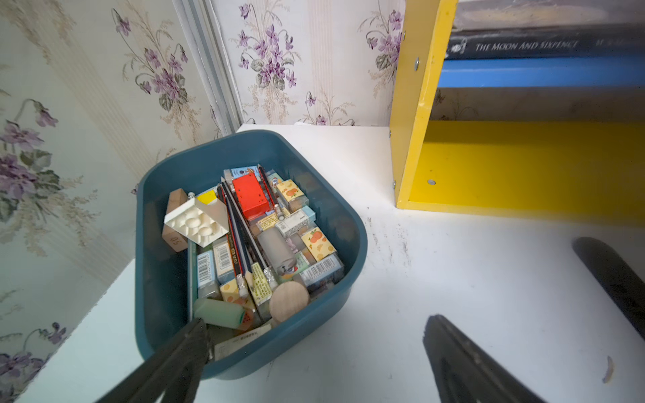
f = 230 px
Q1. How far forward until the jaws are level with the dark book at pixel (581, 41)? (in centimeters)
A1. 13.1 centimeters.

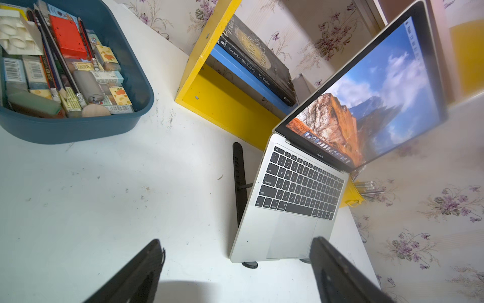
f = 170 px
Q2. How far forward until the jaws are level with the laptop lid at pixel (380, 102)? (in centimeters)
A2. 20.7 centimeters.

